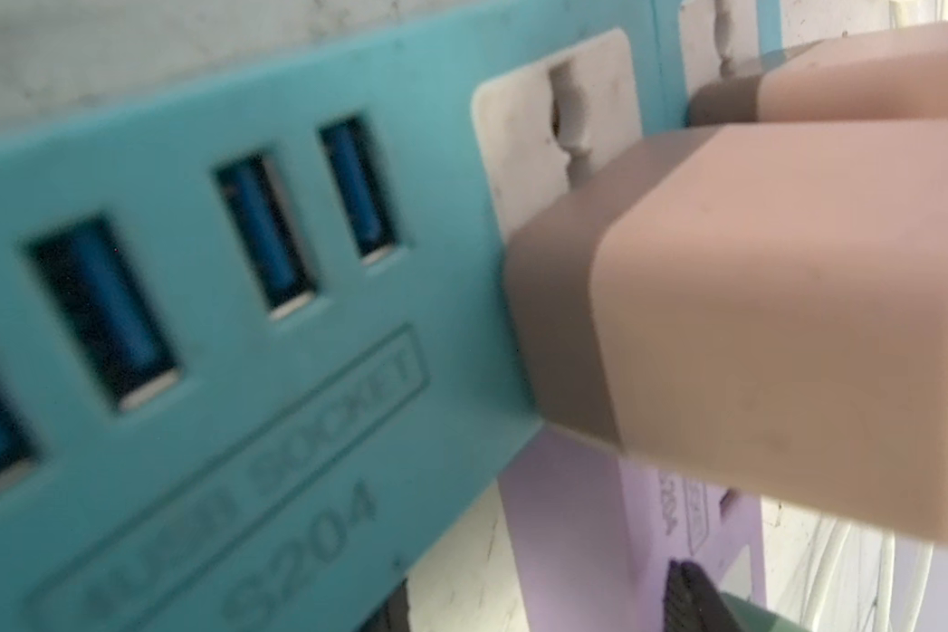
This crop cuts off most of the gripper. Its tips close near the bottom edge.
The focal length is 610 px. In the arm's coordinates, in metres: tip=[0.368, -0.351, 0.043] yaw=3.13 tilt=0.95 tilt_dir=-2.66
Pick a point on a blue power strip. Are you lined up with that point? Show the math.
Blue power strip: at (110, 392)
Where the gripper would land if it went straight down: (435, 550)
Offset right in the picture ~ -0.056 m
Offset up in the picture ~ 0.045 m
Picture right, in the arm's axes = (cos(yaw), sin(yaw)) = (cos(3.13), sin(3.13)) = (-1.000, 0.012)
Picture up, in the arm's axes = (-sin(yaw), cos(yaw)) = (-0.012, -1.000)
Move = offset right * picture right + offset up * picture up = -0.056 * (-1.000, 0.012) + 0.045 * (-0.012, -1.000) = (0.055, -0.046) m
New position = tip + move = (0.368, -0.351) + (0.055, -0.046) = (0.423, -0.397) m
Length of the move = sqrt(0.055**2 + (-0.046)**2) = 0.072 m
Lined up (within 0.02 m)? 0.072 >= 0.02, so no
